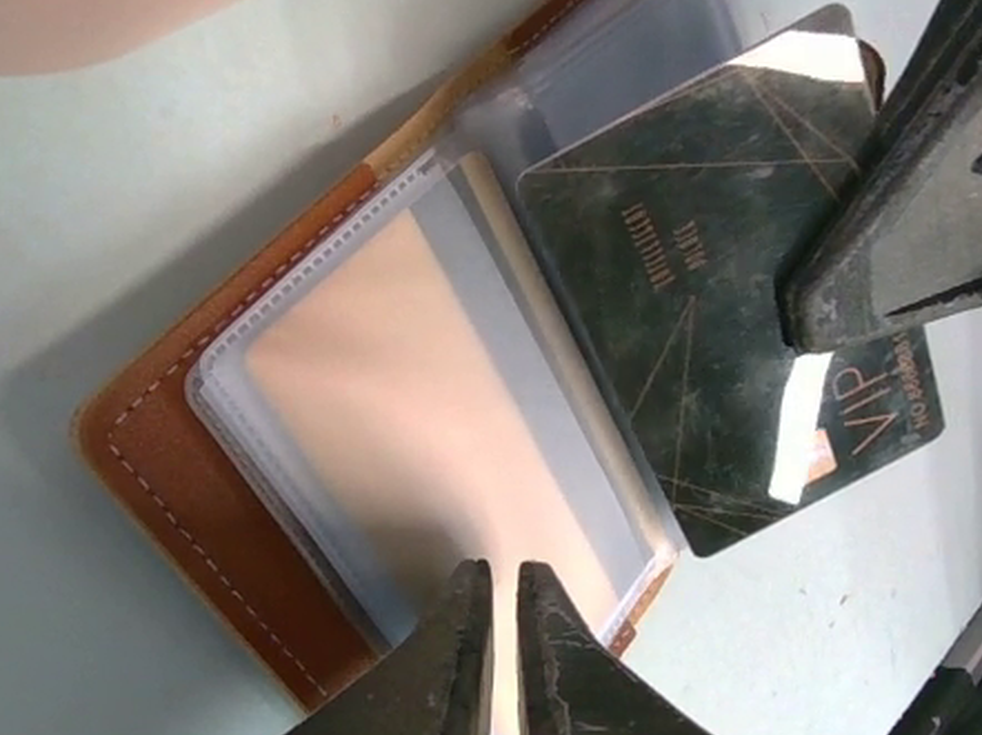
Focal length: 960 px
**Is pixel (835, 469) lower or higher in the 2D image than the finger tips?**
Higher

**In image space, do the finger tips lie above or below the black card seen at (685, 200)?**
Below

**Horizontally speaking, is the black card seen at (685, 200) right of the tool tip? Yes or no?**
Yes

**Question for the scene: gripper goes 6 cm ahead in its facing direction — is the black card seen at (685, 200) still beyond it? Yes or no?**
No

